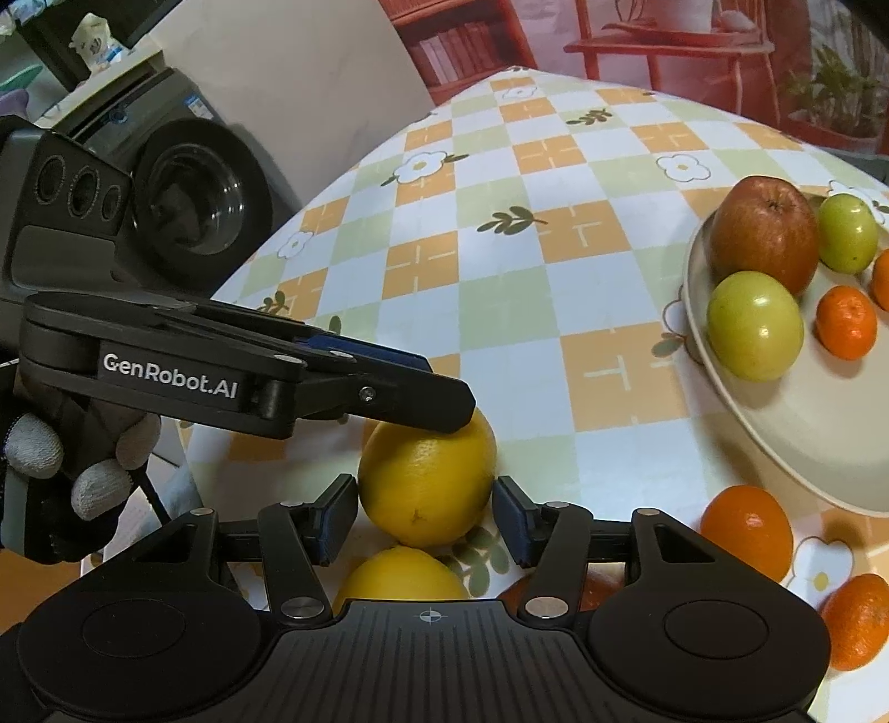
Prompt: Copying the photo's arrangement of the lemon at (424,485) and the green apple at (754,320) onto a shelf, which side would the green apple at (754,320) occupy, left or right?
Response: right

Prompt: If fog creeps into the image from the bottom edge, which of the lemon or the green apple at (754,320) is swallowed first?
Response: the lemon

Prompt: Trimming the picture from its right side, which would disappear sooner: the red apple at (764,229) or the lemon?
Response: the red apple

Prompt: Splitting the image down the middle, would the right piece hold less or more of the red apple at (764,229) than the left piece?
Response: more

